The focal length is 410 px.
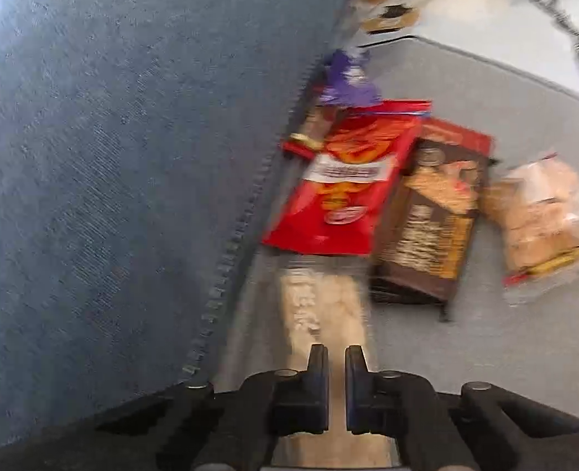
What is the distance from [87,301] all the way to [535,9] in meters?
0.513

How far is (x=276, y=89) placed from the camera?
0.699 feet

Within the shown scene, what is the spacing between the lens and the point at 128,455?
0.063 meters

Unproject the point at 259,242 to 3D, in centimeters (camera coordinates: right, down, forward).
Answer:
(-1.7, 0.4, 23.4)

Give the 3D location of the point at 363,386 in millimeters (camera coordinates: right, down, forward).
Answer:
(18, 37, 96)

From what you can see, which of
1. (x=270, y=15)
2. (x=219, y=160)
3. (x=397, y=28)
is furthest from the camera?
(x=397, y=28)

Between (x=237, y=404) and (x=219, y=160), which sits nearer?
(x=237, y=404)

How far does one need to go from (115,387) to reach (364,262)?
0.138 m

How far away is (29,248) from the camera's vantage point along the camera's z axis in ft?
0.289

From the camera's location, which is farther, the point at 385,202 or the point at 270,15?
the point at 385,202

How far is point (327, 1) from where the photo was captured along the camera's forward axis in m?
0.275

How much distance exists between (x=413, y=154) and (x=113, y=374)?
0.666ft

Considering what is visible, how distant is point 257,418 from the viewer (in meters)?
0.077

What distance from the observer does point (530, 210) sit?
19.3cm

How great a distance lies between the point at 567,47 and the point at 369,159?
0.307 m

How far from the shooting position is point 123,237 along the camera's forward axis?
0.113 metres

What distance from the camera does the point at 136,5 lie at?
0.411 ft

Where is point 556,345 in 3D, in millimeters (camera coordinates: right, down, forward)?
(147, 60, 188)

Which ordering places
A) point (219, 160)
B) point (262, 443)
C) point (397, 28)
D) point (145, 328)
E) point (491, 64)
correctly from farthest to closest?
point (397, 28), point (491, 64), point (219, 160), point (145, 328), point (262, 443)

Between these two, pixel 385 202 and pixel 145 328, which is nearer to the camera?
pixel 145 328

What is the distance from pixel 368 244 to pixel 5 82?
16.6 cm

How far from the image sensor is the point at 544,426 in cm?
6.5

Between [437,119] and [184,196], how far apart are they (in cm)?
19.9
